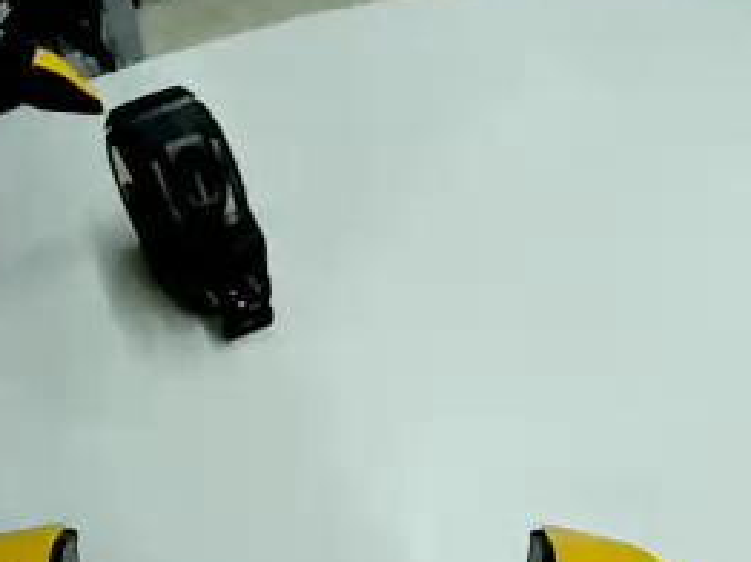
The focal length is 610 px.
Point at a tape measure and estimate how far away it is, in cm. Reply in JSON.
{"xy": [193, 202], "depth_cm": 26.3}
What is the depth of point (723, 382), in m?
0.192
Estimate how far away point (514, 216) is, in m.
0.304
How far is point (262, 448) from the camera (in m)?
0.212
